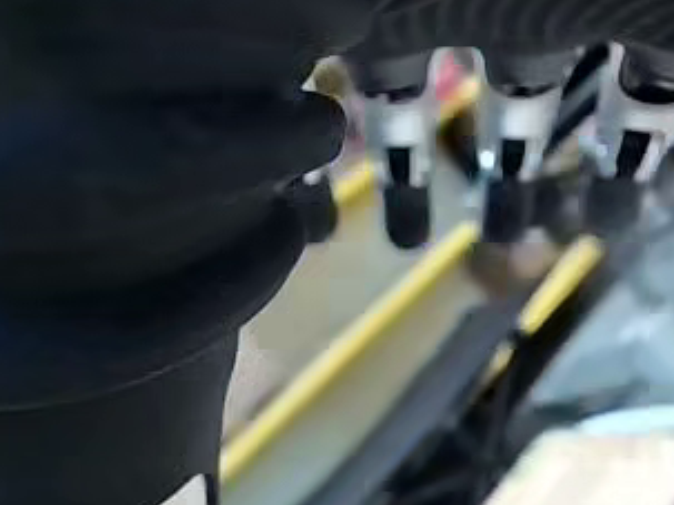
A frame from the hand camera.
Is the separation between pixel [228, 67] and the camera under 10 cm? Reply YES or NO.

YES

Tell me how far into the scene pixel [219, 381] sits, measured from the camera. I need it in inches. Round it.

3 in

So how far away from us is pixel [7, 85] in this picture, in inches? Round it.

2 in

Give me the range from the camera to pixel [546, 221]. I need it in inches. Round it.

6 in

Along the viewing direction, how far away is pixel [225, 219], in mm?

67 mm

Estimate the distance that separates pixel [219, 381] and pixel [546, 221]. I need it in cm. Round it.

9 cm

